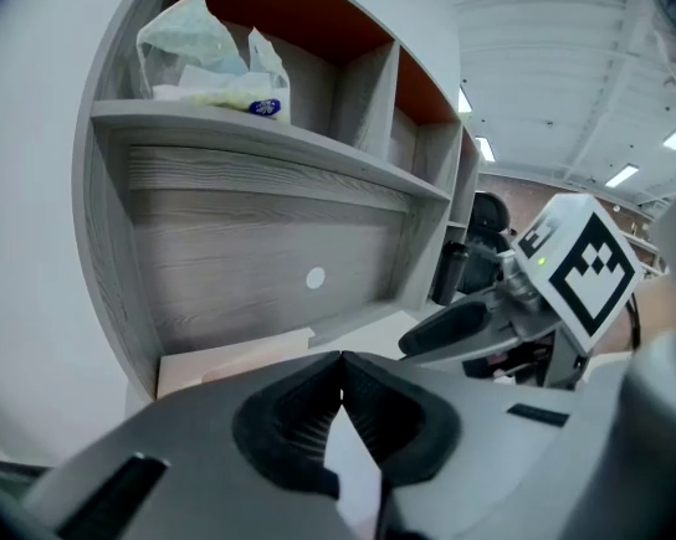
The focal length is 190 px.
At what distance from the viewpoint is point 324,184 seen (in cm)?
31.5

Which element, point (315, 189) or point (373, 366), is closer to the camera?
point (373, 366)

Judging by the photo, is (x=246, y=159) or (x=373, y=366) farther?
(x=246, y=159)

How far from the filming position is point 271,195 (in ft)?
0.91

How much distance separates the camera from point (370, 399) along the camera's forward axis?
0.08 m

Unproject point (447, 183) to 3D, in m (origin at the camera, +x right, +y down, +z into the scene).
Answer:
(0.288, -0.227, 0.419)

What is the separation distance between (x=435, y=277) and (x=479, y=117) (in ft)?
11.48

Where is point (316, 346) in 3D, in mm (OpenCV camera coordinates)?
(-44, 155, 361)

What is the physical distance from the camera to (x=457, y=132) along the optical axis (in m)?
0.36

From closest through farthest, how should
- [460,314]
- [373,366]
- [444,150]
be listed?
[373,366]
[460,314]
[444,150]

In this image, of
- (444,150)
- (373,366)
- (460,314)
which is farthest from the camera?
(444,150)

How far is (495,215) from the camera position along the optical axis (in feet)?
1.94

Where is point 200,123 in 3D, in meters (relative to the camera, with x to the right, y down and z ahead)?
(-0.111, -0.116, 0.106)

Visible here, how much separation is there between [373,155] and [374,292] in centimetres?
40.8

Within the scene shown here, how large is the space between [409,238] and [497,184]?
16.979 ft

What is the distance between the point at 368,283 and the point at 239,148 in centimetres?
44.4

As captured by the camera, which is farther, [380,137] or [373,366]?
[380,137]

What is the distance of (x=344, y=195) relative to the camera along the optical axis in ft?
1.17

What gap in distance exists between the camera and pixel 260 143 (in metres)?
0.17

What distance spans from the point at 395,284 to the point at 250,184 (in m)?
0.50

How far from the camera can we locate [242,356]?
0.786ft

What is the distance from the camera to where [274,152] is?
0.20 meters

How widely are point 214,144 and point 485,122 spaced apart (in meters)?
4.02
